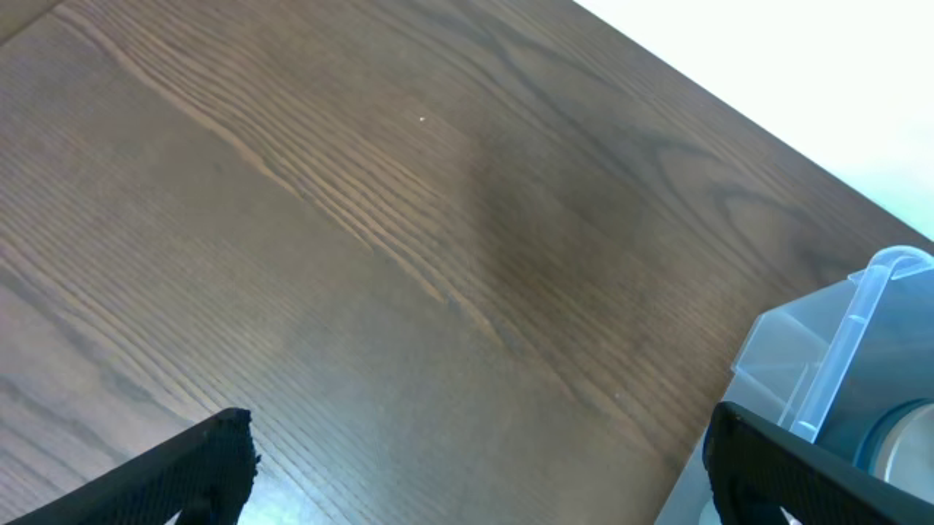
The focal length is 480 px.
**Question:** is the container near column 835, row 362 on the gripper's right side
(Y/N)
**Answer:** Y

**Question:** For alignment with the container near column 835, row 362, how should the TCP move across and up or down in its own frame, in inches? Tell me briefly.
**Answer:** It's 9 inches to the right and 4 inches down.

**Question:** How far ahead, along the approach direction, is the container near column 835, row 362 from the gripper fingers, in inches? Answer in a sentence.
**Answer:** Counting only the direction the gripper points, the container near column 835, row 362 is ahead of the jaw tips by 6 inches.

